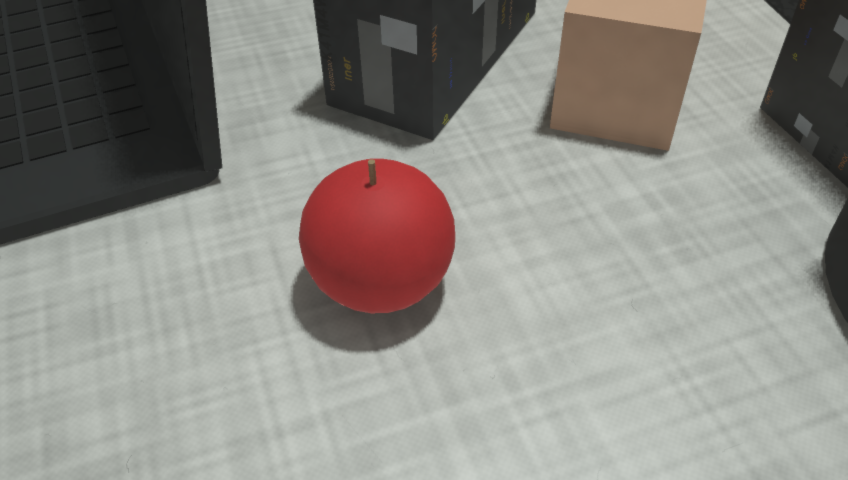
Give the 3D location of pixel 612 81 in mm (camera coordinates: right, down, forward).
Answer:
(85, -72, 362)

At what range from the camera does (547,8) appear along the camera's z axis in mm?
466

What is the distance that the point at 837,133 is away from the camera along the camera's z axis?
0.357 meters

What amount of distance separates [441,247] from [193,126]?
140 millimetres

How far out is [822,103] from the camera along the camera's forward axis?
36.0cm

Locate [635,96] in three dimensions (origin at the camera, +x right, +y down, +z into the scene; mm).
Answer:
(96, -65, 364)

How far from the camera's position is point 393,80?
1.222ft

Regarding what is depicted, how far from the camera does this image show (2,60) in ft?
1.366

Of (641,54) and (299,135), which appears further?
(299,135)

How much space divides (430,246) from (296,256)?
0.076 meters

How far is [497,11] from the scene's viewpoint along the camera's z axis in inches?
15.95

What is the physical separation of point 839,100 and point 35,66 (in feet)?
1.274

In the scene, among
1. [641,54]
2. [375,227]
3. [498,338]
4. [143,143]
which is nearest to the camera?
[375,227]

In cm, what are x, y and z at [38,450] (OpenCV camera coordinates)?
(-13.4, 7.3, 27.8)

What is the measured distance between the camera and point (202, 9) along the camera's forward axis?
308 millimetres

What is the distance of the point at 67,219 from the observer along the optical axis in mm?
348

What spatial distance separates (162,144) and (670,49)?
0.231 m

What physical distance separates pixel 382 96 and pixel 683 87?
0.137 metres

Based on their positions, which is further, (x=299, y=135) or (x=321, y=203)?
(x=299, y=135)

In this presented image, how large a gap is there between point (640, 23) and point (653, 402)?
0.158 metres

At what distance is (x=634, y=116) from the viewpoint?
372mm

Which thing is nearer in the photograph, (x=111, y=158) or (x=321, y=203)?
(x=321, y=203)

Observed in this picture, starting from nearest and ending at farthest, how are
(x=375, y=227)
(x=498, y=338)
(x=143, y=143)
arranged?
(x=375, y=227) → (x=498, y=338) → (x=143, y=143)
